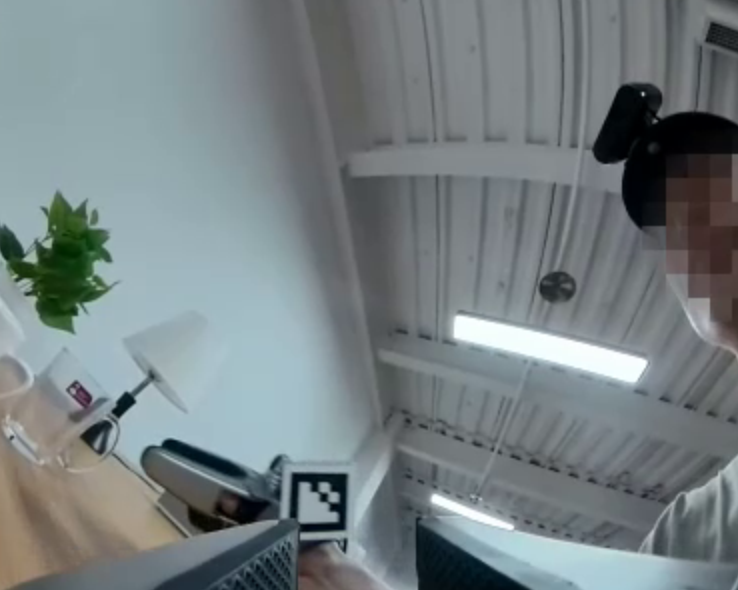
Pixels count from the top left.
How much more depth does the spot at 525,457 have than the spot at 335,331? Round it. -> approx. 0.6 meters
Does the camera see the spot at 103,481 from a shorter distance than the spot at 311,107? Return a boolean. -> true
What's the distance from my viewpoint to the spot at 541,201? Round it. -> approx. 1.8 meters
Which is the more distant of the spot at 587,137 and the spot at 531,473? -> the spot at 531,473
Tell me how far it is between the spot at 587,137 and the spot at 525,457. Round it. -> approx. 3.2 meters
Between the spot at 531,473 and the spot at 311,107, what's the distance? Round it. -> approx. 4.1 meters
